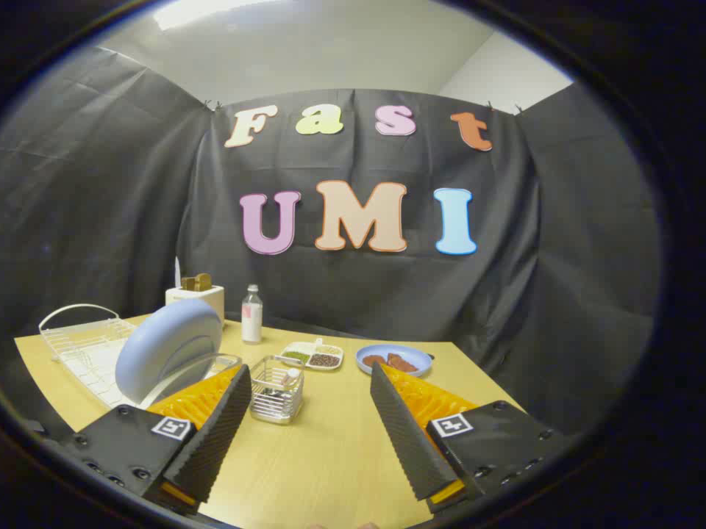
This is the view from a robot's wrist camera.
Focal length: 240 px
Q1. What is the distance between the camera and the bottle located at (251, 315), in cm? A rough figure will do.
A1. 65 centimeters

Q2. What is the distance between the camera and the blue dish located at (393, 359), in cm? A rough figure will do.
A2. 57 centimeters

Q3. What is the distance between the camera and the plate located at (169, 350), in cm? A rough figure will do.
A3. 18 centimeters

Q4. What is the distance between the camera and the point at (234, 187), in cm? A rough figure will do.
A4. 100 centimeters

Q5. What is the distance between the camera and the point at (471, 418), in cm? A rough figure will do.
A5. 7 centimeters

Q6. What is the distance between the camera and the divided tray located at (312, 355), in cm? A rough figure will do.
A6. 58 centimeters

